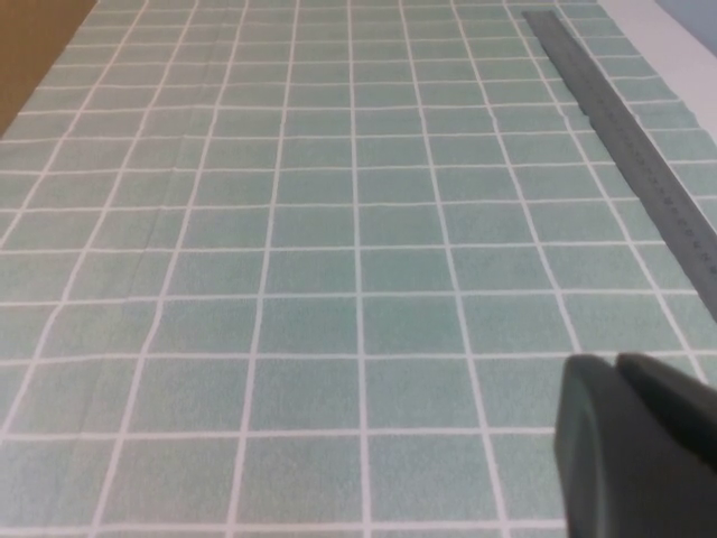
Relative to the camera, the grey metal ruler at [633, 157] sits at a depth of 424 millimeters.
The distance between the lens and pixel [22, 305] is 332 millimeters.
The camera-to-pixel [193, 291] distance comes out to 337 millimeters.
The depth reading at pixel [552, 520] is 240 millimeters.
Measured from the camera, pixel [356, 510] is 245 millimeters away.
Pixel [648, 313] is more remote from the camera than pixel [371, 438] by 51 millimeters.
